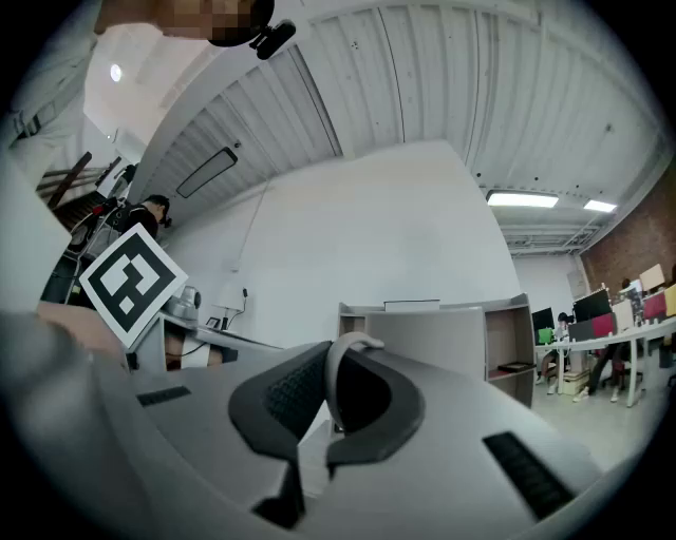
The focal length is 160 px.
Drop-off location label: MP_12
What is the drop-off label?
The drop-off label is MP_12.
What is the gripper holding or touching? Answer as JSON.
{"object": "curved grey loop or band"}
Tell me the distance between the camera and the spot at (257, 164). Tell me briefly.
Somewhere near 1.6 meters.
How far does the spot located at (340, 348) lie from the point of view of this shot? Tell me briefly.
0.1 meters, roughly.
Which of these is closer to the viewer: the spot at (242, 195) or the spot at (333, 146)? Answer in a sentence.
It's the spot at (333, 146).
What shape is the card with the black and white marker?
The marker card is square, tilted so it looks like a diamond.
For my depth test, please say which of the spot at (298, 334) and the spot at (193, 247) is the farther object. Tell me briefly.
Probably the spot at (193, 247).
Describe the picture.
A fisheye view from a gripper shows its dark jaws around a curved grey loop, with shelving, a white wall, a black and white marker and office desks in a large room.
